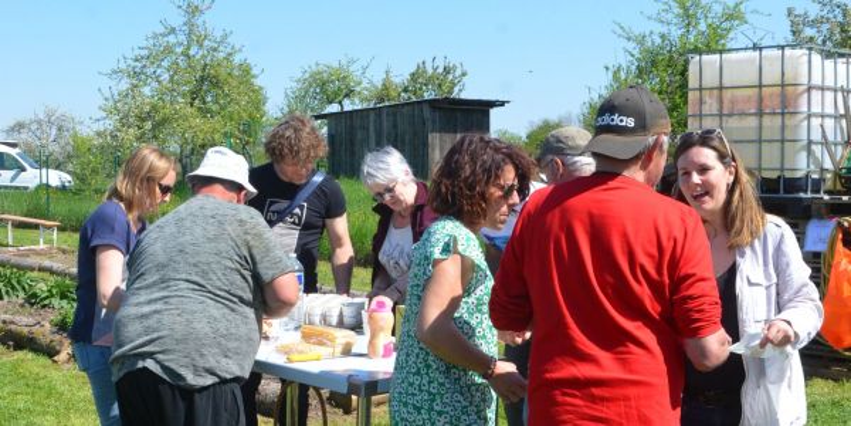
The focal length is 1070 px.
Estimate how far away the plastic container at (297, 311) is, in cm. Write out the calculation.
Edges: (294, 253), (290, 330)
True size ≈ 33.1 cm
Size in the image = √((294 - 290)² + (330 - 253)²) = 77 px
Distance = focal length × true size / size in the image = 1070 × 33.1 / 77 = 460.0 cm
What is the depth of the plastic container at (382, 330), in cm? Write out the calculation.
Edges: (380, 295), (380, 357)
True size ≈ 22.9 cm
Size in the image = 357 - 295 = 62 px
Distance = focal length × true size / size in the image = 1070 × 22.9 / 62 = 395.2 cm
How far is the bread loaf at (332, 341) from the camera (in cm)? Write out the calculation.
Edges: (300, 333), (354, 344)
True size ≈ 21.0 cm
Size in the image = √((354 - 300)² + (344 - 333)²) = 55 px
Distance = focal length × true size / size in the image = 1070 × 21.0 / 55 = 408.5 cm
